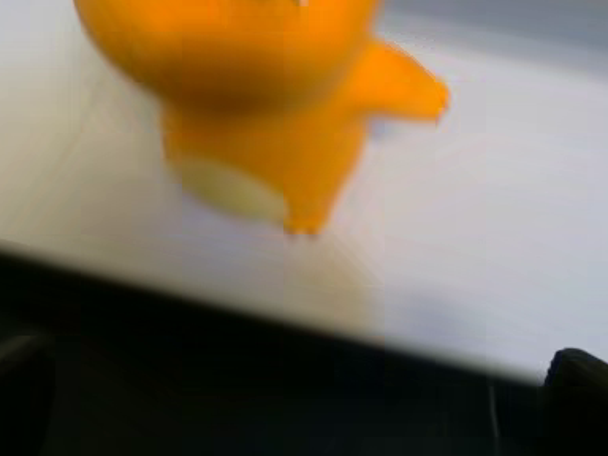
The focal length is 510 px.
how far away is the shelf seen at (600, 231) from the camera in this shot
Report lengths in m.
0.201 meters.
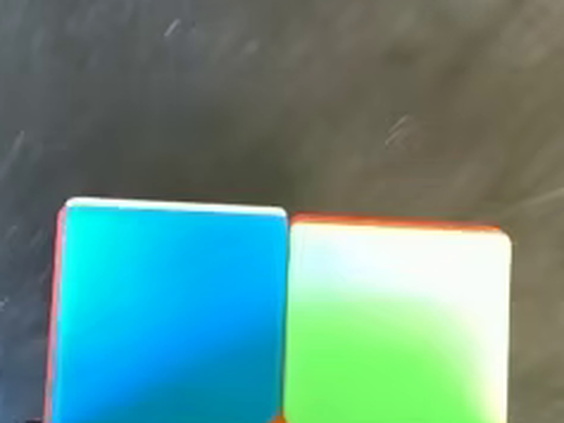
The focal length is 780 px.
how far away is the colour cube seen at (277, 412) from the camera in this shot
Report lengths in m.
0.081 meters.
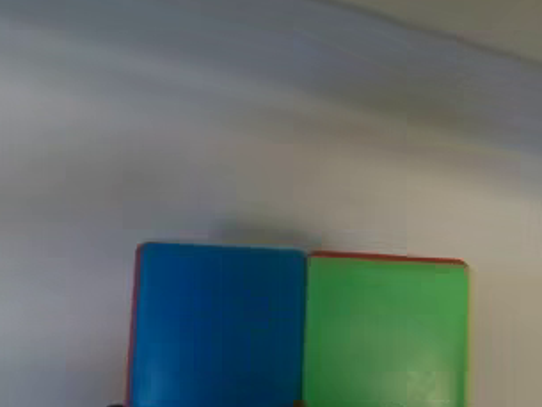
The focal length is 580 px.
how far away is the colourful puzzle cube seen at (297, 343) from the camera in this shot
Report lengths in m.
0.089 meters.
